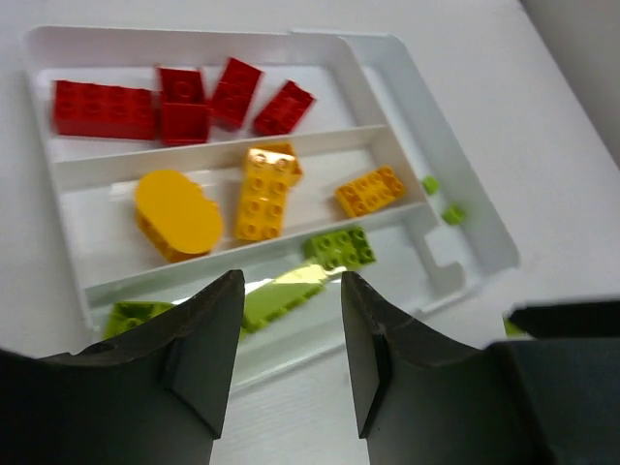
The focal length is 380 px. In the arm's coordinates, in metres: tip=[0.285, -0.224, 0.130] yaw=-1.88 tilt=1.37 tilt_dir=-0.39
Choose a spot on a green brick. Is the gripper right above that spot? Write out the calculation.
Green brick: at (128, 315)
Spot straight below the gripper: (234, 341)
Gap right in the picture ≈ -0.067 m
Gap up in the picture ≈ 0.005 m
Picture right, in the arm's axes = (cos(yaw), sin(yaw)) = (cos(-1.88), sin(-1.88)) = (-0.304, -0.953)
Picture up, in the arm's axes = (-sin(yaw), cos(yaw)) = (0.953, -0.304)
Move = gap right * picture right + gap up * picture up = -0.067 * (-0.304, -0.953) + 0.005 * (0.953, -0.304) = (0.025, 0.062) m
Goal = tip + move = (0.285, -0.224) + (0.025, 0.062) = (0.310, -0.162) m
Length of the move = sqrt(0.025^2 + 0.062^2) = 0.067 m
Lined up (within 0.02 m)? 0.067 >= 0.02, so no
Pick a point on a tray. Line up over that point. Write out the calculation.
Tray: at (375, 116)
Spot straight below the gripper: (234, 341)
Gap right in the picture ≈ 0.105 m
Gap up in the picture ≈ 0.207 m
Picture right, in the arm's axes = (cos(yaw), sin(yaw)) = (cos(-1.88), sin(-1.88)) = (-0.304, -0.953)
Picture up, in the arm's axes = (-sin(yaw), cos(yaw)) = (0.953, -0.304)
Move = gap right * picture right + gap up * picture up = 0.105 * (-0.304, -0.953) + 0.207 * (0.953, -0.304) = (0.165, -0.163) m
Goal = tip + move = (0.285, -0.224) + (0.165, -0.163) = (0.450, -0.387) m
Length of the move = sqrt(0.165^2 + (-0.163)^2) = 0.232 m
Lined up before moving (within 0.02 m)? 0.232 >= 0.02, so no
